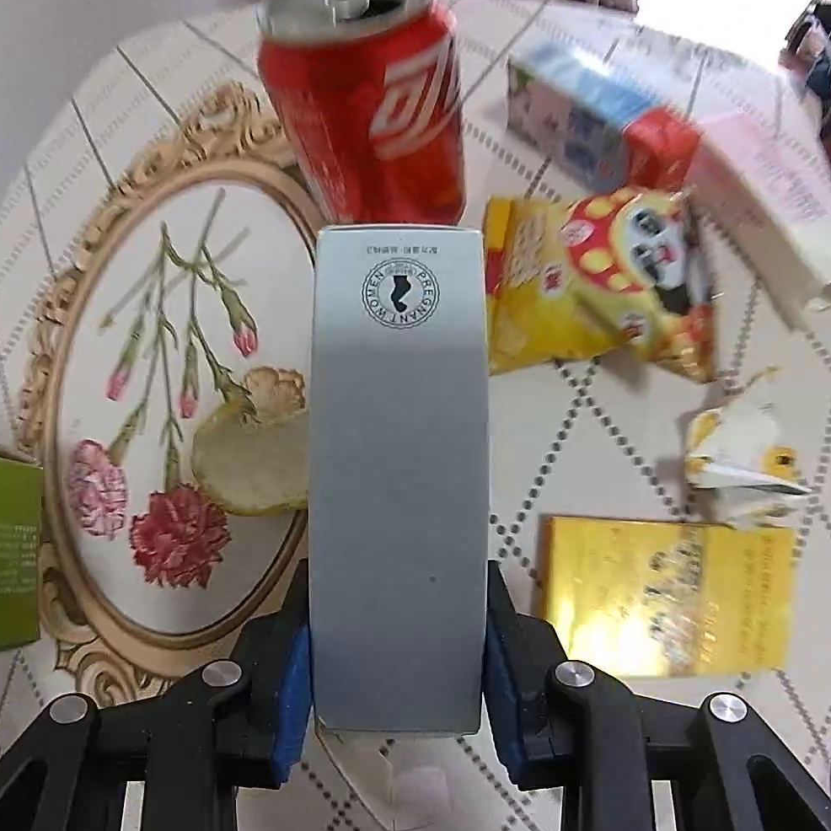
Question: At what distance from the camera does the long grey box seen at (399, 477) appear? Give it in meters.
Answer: 0.093 meters

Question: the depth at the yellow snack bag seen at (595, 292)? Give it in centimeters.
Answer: 17.1 centimeters

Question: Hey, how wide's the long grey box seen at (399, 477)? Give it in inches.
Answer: 1.3 inches

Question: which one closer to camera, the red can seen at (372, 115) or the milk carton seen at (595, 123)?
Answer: the red can

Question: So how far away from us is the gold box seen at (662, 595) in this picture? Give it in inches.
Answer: 6.5 inches

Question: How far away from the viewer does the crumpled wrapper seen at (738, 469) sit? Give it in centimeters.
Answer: 17.4 centimeters

